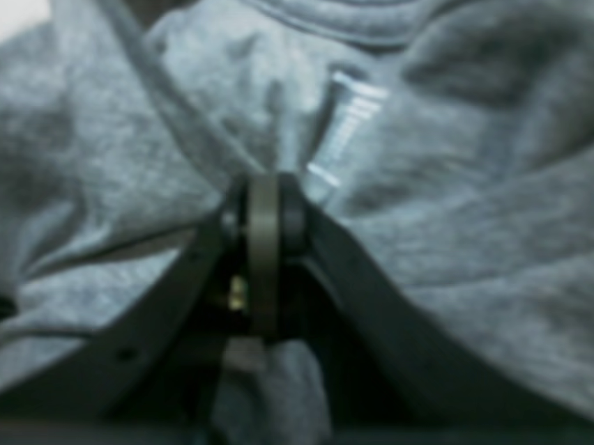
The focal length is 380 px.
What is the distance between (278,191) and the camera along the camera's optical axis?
0.100 meters

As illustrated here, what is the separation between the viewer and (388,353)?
5.8 centimetres

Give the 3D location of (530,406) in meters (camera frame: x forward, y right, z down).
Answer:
(0.051, 0.030, 0.024)

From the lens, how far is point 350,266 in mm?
81

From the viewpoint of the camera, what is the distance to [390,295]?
72 mm

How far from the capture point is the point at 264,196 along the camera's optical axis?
0.098 meters

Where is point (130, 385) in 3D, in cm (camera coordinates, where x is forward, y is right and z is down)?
(5.0, -2.2, 2.2)

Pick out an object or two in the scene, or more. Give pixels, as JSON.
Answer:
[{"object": "pale collar label", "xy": [347, 121]}, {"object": "t-shirt", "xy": [452, 266]}]

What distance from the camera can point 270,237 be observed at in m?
0.092

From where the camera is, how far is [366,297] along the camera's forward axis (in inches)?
2.82

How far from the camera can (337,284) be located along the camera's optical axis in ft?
0.248
